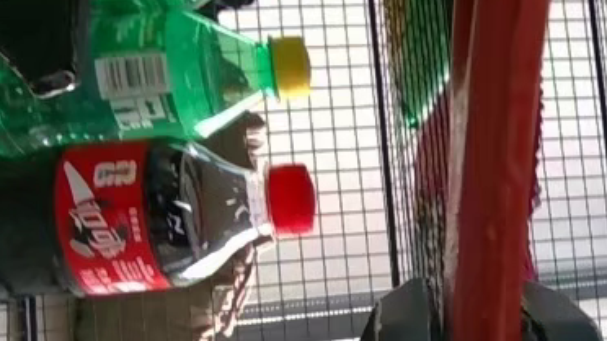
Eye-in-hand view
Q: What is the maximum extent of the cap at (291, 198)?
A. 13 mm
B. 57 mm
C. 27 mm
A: C
